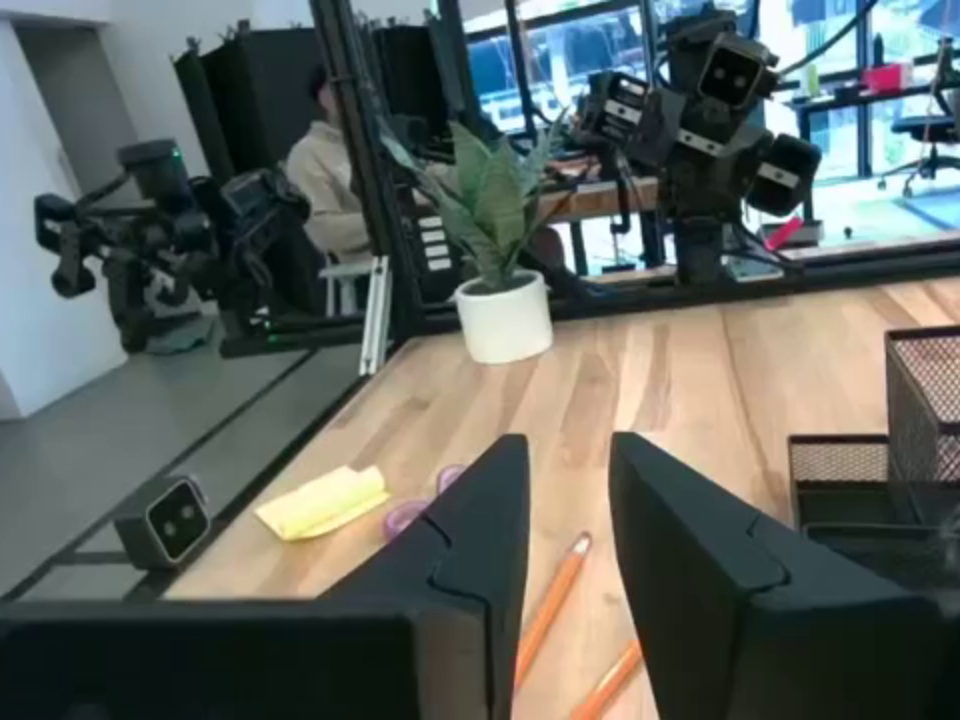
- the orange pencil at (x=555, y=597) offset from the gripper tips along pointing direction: 17.9 centimeters
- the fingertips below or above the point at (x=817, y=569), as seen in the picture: above
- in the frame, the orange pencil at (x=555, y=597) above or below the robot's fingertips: below
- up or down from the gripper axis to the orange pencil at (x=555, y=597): down
